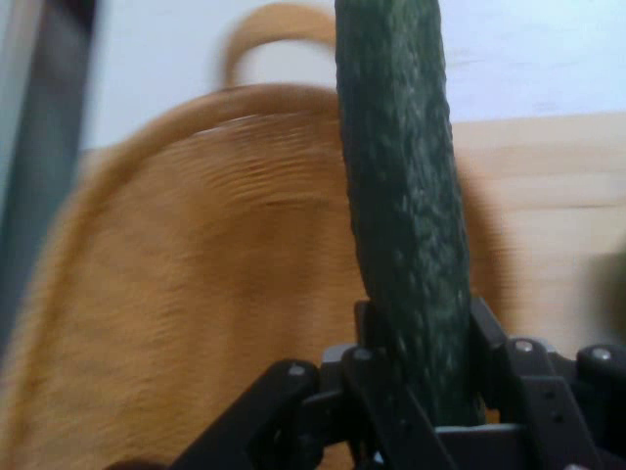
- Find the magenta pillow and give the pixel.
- Not in frame
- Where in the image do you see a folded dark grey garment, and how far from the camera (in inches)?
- No folded dark grey garment in this image
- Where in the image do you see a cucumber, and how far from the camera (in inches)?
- (x=401, y=196), 5.9 inches
